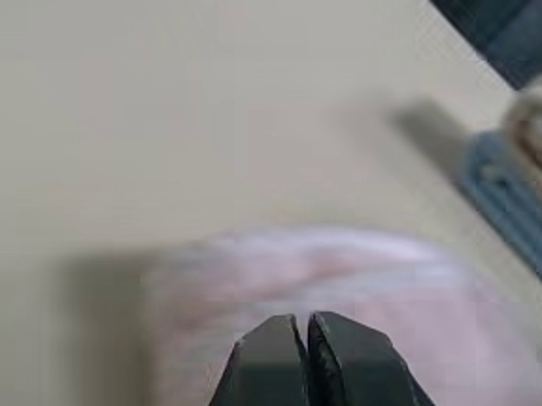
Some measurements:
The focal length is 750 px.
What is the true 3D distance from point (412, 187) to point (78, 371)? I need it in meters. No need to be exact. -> about 0.28 meters
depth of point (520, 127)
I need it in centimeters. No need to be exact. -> about 45 centimeters
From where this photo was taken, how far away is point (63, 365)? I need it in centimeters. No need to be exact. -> about 17 centimeters
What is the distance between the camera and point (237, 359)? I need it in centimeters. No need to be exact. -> about 8 centimeters
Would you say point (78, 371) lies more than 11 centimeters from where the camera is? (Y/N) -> Y
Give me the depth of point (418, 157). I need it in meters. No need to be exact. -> about 0.46 meters
